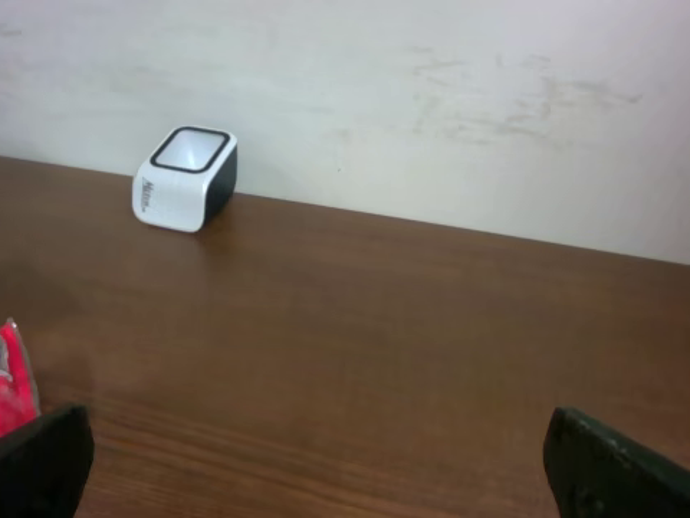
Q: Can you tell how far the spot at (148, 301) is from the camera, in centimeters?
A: Roughly 40.4 cm.
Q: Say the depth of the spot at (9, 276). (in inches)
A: Its depth is about 16.1 in.
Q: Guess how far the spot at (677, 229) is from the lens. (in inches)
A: The spot at (677, 229) sits about 23.3 in away.
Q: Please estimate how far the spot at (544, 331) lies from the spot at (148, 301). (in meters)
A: 0.361 m or so.
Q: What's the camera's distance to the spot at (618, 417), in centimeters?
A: About 35.5 cm from the camera.
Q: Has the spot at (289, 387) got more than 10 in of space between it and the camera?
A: Yes
